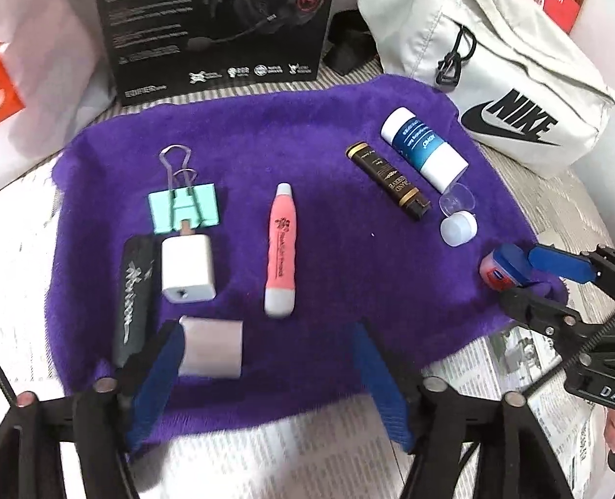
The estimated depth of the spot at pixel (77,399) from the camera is 54 millimetres.
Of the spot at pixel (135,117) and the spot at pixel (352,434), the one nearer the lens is the spot at pixel (352,434).
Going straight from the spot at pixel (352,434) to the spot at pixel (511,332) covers 154 millimetres.
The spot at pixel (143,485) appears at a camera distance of 109 millimetres.
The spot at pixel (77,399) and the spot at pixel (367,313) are 157 millimetres apart.
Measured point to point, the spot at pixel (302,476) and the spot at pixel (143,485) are 91 millimetres apart.
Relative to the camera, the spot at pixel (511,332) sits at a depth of 197 millimetres.
